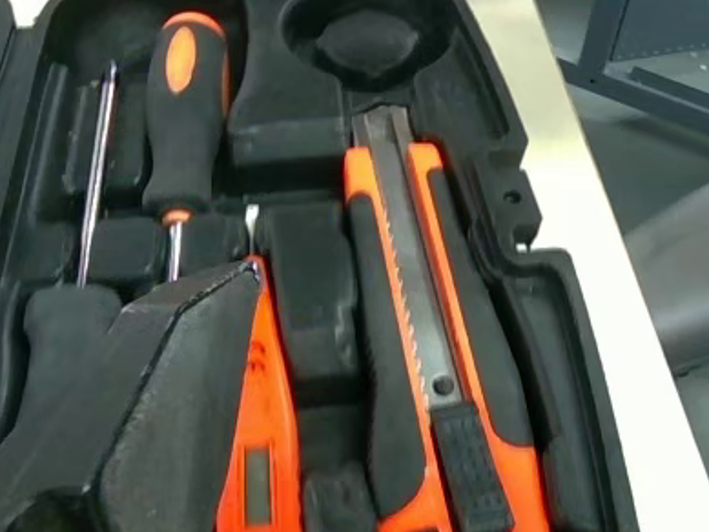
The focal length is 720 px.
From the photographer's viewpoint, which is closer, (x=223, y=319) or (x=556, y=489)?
(x=223, y=319)

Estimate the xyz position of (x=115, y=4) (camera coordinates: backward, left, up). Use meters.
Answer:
(-0.258, 0.082, 0.091)

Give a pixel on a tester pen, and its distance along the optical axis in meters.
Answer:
[254,483], 0.156 meters

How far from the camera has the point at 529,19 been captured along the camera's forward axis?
271 millimetres

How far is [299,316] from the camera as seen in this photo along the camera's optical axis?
0.18m

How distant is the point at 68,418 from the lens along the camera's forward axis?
68 mm

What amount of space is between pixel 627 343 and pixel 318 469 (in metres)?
0.09

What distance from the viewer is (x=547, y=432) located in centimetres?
15.9

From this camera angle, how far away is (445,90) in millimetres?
222

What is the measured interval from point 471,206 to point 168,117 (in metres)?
0.09

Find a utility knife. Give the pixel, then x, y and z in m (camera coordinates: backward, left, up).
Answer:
[427,358], at (-0.171, -0.017, -0.022)

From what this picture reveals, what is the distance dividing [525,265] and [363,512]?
70 millimetres

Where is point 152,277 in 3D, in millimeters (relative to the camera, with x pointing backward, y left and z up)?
(-187, 50, -3)

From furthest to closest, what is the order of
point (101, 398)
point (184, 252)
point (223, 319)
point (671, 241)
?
point (671, 241) > point (184, 252) > point (223, 319) > point (101, 398)

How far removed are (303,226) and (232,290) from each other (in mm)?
100

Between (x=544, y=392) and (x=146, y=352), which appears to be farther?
(x=544, y=392)

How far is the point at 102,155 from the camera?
0.22m

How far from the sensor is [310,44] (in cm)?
24.8

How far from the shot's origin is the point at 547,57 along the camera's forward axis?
0.26 metres
